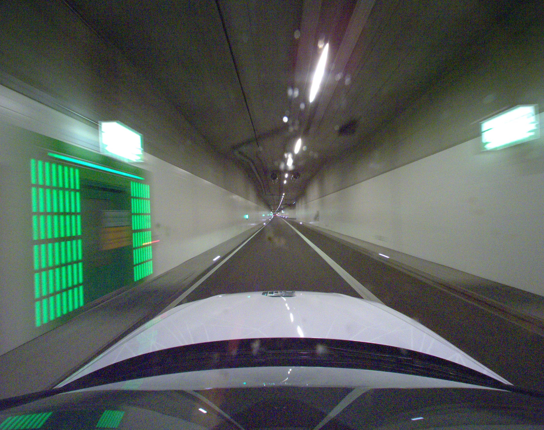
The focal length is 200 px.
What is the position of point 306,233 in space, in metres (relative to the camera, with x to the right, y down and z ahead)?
(2.35, 1.44, 15.38)

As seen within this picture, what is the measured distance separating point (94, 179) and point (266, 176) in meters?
20.7

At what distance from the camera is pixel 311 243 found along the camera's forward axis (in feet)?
32.8

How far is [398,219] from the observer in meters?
7.47

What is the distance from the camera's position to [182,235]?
6.56m

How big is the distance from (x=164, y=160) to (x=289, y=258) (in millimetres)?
4788

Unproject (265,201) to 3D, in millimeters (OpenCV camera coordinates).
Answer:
(-2734, -3210, 52582)

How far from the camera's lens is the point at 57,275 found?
2836 millimetres

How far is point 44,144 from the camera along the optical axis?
275 centimetres

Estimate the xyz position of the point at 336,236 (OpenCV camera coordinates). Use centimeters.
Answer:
(379, 137, 1260)

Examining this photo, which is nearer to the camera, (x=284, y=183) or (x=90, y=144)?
(x=90, y=144)

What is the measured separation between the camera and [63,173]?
297cm

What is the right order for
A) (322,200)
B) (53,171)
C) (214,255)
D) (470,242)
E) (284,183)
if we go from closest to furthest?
(53,171) < (470,242) < (214,255) < (322,200) < (284,183)

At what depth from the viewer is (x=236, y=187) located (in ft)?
51.1

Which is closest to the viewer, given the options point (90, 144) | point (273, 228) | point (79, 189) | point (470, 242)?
point (79, 189)

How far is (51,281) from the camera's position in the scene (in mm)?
2755

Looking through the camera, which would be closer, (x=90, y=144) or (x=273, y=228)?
(x=90, y=144)

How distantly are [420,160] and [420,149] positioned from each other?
0.32 meters

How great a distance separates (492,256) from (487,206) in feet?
3.44

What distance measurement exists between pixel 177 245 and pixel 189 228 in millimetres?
1013

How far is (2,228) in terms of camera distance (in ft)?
7.53

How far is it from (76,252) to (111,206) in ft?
3.82

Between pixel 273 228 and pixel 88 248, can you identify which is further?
pixel 273 228
